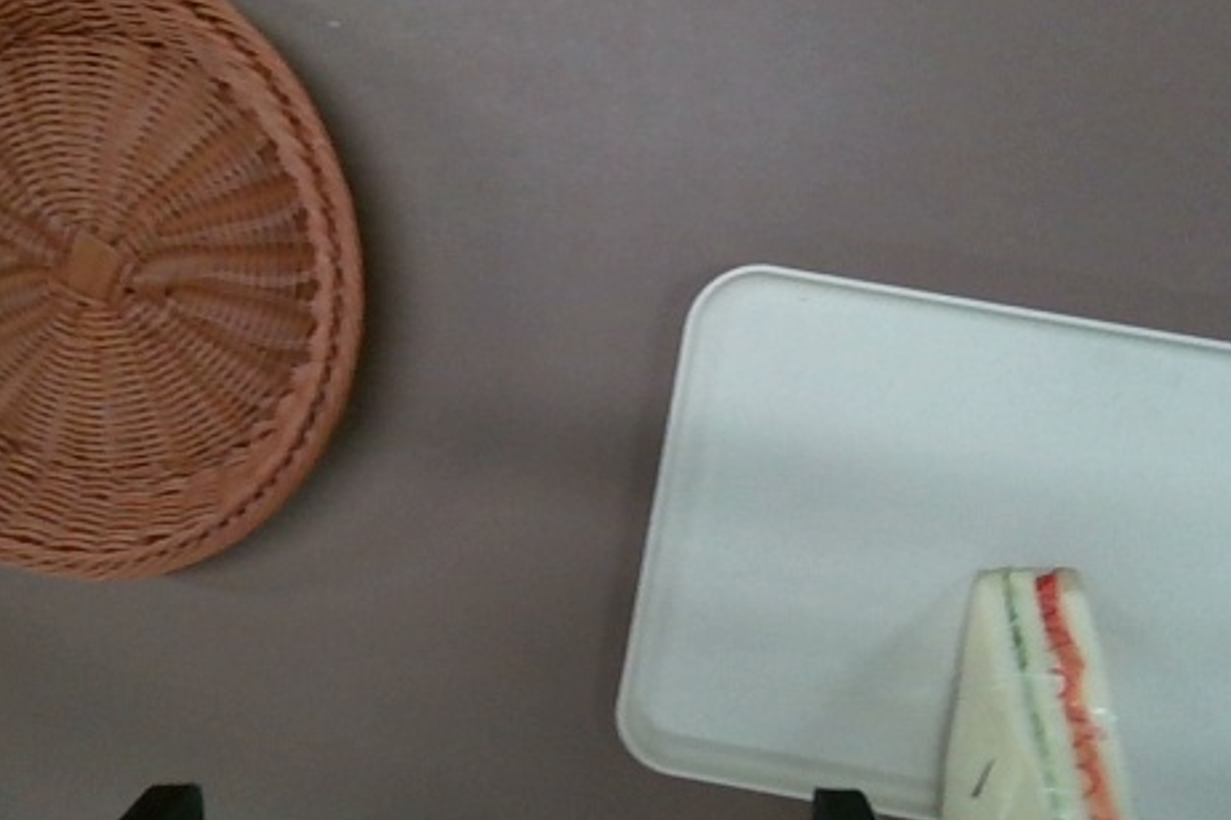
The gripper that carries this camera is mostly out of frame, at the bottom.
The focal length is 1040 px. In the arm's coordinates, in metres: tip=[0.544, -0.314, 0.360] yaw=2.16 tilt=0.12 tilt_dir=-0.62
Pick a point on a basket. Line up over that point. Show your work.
Basket: at (62, 254)
Going straight down, the gripper lands at: (642, 427)
Offset right in the picture: about -0.282 m
Offset up in the picture: about 0.086 m
Picture right, in the arm's axes = (cos(yaw), sin(yaw)) = (cos(2.16), sin(2.16)) = (-0.556, 0.831)
Picture up, in the arm's axes = (-sin(yaw), cos(yaw)) = (-0.831, -0.556)
Move = offset right * picture right + offset up * picture up = -0.282 * (-0.556, 0.831) + 0.086 * (-0.831, -0.556) = (0.085, -0.282) m
New position = tip + move = (0.544, -0.314) + (0.085, -0.282) = (0.629, -0.596) m
Length of the move = sqrt(0.085^2 + (-0.282)^2) = 0.295 m
Already lined up (within 0.02 m)? 0.295 >= 0.02, so no
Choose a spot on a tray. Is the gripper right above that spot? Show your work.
Tray: at (880, 443)
Going straight down, the gripper lands at: (642, 427)
Offset right in the picture: about 0.115 m
Offset up in the picture: about -0.007 m
Picture right, in the arm's axes = (cos(yaw), sin(yaw)) = (cos(2.16), sin(2.16)) = (-0.556, 0.831)
Picture up, in the arm's axes = (-sin(yaw), cos(yaw)) = (-0.831, -0.556)
Move = offset right * picture right + offset up * picture up = 0.115 * (-0.556, 0.831) + (-0.007) * (-0.831, -0.556) = (-0.058, 0.099) m
New position = tip + move = (0.544, -0.314) + (-0.058, 0.099) = (0.486, -0.215) m
Length of the move = sqrt((-0.058)^2 + 0.099^2) = 0.115 m
Lined up (within 0.02 m)? 0.115 >= 0.02, so no
